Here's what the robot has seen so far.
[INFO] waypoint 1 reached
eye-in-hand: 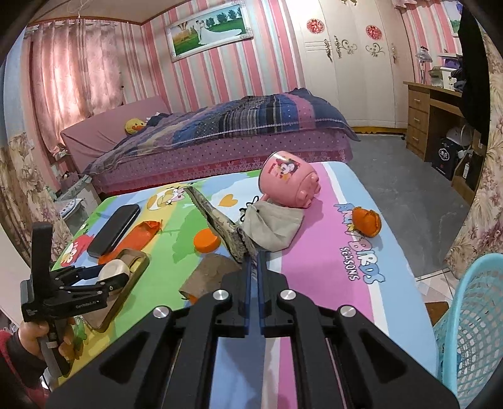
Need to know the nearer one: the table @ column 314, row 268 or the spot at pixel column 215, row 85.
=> the table @ column 314, row 268
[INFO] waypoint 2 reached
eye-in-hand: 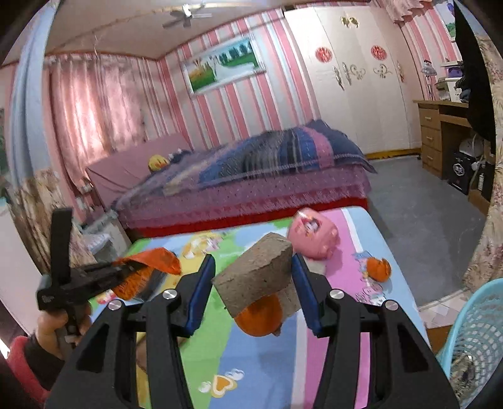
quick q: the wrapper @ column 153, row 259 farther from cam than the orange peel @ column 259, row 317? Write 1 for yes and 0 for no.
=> 1
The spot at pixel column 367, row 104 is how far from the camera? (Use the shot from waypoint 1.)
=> around 181.6 centimetres
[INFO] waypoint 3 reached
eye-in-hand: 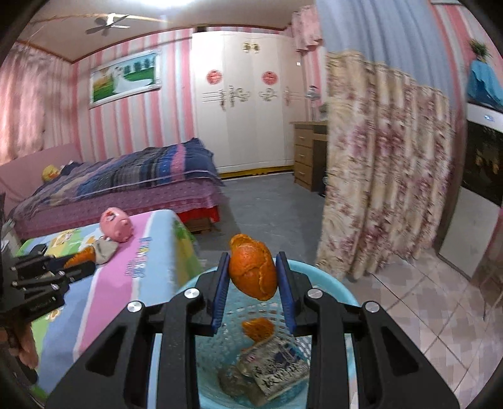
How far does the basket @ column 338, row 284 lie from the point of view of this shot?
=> around 23.6 centimetres
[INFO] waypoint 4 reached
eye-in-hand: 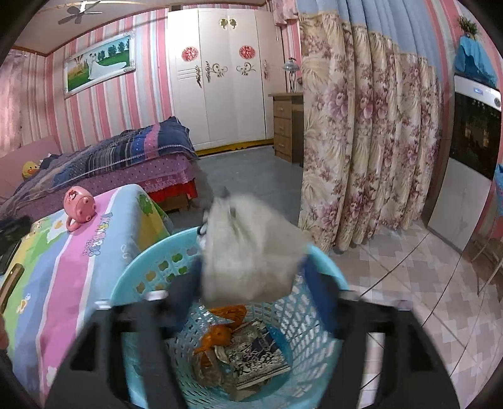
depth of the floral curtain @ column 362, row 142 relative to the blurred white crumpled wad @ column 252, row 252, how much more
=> around 44.3 centimetres
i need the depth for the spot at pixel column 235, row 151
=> around 248.6 centimetres
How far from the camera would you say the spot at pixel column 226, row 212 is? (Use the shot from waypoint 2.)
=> around 122.4 centimetres
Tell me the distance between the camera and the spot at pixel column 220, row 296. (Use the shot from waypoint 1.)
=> around 7.6 centimetres
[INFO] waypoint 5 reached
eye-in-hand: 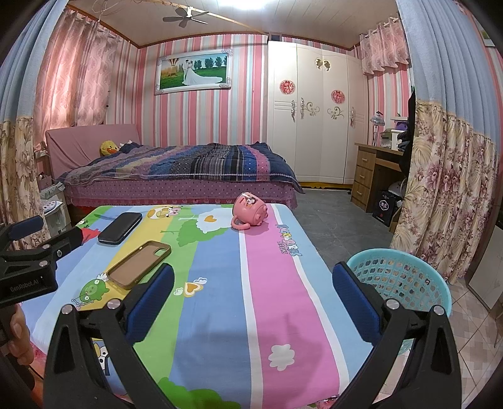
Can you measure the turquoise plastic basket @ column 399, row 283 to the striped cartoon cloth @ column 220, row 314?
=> around 41.6 centimetres
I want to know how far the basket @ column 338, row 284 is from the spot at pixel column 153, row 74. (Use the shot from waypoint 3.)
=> around 335.8 centimetres
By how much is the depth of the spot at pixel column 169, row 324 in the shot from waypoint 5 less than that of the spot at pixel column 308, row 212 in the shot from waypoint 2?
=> 9.7 centimetres
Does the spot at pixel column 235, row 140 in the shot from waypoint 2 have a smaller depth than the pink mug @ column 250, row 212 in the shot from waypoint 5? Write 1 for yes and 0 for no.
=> 0
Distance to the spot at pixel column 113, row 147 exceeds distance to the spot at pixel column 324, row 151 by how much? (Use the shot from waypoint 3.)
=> around 61.7 centimetres
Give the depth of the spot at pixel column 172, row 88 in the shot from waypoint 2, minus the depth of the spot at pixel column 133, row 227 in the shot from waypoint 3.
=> 229.8 centimetres
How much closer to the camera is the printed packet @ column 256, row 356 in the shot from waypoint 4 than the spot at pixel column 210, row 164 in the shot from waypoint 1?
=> 85.7 centimetres
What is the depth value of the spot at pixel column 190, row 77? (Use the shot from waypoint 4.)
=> around 190.0 centimetres
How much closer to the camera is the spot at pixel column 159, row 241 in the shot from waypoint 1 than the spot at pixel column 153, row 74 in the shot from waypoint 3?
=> 191.5 centimetres
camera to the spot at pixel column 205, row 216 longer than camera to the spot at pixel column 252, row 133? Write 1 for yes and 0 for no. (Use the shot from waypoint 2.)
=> 0
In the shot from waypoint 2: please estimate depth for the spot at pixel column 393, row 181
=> around 143.3 centimetres
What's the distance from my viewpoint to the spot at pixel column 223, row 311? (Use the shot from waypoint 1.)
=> around 7.3 centimetres
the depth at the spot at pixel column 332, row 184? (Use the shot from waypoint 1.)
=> around 31.5 centimetres
